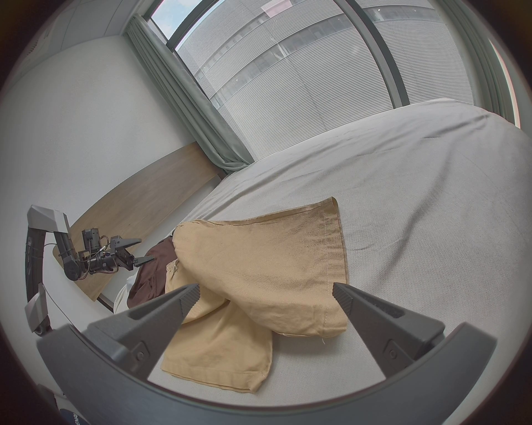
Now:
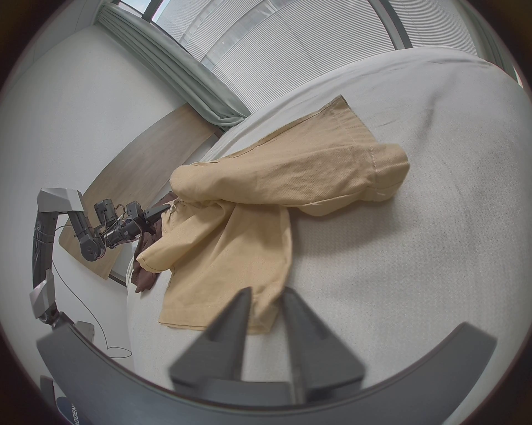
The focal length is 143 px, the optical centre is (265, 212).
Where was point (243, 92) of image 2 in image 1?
[249, 140]
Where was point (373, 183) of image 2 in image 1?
[321, 334]
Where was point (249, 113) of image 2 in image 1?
[252, 160]
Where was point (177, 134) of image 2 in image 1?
[182, 172]
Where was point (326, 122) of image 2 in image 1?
[315, 226]
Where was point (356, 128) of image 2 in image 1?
[336, 247]
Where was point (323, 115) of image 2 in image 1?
[314, 214]
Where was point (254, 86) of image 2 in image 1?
[259, 135]
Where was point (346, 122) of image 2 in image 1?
[330, 236]
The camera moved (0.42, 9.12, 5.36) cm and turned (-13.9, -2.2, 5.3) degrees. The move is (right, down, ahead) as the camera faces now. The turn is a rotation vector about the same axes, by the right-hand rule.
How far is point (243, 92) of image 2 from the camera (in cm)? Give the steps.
Match in image 1: (249, 140)
Lens distortion: too large to triangulate
Estimated depth ≈ 101.1 cm
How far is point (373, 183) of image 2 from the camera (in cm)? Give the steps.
Match in image 1: (321, 334)
Lens distortion: too large to triangulate
Estimated depth ≈ 6.5 cm
